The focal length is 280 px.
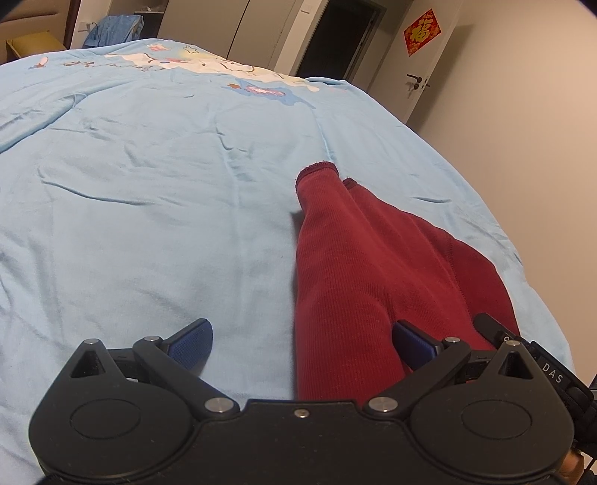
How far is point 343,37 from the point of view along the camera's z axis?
333.7cm

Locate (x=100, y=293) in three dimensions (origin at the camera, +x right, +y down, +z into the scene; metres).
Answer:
(-0.120, 0.020, 0.128)

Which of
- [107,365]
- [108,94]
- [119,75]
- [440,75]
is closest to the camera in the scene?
[107,365]

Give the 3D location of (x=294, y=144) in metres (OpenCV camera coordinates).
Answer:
(-0.020, -0.177, 0.411)

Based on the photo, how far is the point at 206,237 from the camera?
0.647ft

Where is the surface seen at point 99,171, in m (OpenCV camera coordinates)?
(-0.201, -0.083, 0.205)

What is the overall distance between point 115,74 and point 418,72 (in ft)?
7.31

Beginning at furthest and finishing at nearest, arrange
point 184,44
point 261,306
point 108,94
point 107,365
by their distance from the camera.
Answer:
point 184,44 > point 108,94 > point 261,306 > point 107,365

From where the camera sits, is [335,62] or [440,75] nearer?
[440,75]

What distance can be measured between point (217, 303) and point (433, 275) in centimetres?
18.7

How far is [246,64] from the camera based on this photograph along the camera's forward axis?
2.35 meters

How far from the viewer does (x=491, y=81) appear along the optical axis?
1.48 m

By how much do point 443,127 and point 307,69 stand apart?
2541 mm

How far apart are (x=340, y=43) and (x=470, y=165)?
10.595 ft

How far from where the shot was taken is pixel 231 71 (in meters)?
0.97

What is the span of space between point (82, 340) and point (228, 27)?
10.337 ft

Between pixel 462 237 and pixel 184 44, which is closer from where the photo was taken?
pixel 462 237

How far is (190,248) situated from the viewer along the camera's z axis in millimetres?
183

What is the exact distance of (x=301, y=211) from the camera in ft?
0.86

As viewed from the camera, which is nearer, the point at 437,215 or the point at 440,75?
the point at 437,215

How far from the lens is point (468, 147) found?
5.706 feet

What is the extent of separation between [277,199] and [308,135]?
0.854ft

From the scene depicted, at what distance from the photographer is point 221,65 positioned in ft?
3.28
